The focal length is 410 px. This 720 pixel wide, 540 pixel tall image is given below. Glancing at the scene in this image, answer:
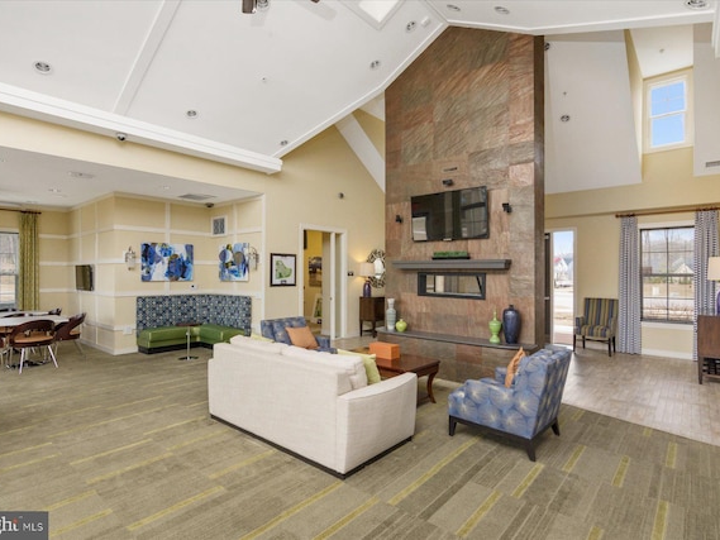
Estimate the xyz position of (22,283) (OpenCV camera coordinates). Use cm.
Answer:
(-669, 28, 815)

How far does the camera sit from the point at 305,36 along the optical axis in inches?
186

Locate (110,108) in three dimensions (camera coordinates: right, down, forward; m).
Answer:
(-2.96, -1.92, 4.87)

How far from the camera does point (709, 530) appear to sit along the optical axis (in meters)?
2.29

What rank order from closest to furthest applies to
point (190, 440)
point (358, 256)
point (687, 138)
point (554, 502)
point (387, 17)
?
point (554, 502), point (190, 440), point (387, 17), point (687, 138), point (358, 256)

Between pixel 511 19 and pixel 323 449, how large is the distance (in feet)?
16.3

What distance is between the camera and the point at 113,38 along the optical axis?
4110 mm

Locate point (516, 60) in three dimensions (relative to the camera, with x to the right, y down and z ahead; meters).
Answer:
(2.02, -2.70, 5.19)

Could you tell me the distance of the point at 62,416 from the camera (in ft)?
13.3

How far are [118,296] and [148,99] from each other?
361cm

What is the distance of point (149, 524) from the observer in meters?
2.34

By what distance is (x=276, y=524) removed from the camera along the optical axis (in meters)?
2.34

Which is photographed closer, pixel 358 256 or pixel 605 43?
pixel 605 43

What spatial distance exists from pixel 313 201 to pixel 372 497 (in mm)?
6174

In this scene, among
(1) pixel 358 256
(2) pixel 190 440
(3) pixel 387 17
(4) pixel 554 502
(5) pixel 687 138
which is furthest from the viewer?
(1) pixel 358 256

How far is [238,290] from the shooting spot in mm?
7639

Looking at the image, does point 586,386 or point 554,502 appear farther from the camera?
point 586,386

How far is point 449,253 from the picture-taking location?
576cm

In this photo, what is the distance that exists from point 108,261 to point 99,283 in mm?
608

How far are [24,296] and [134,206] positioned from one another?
3284mm

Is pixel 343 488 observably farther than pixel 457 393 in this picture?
No

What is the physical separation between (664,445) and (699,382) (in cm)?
268

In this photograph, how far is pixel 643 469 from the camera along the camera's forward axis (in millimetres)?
2988
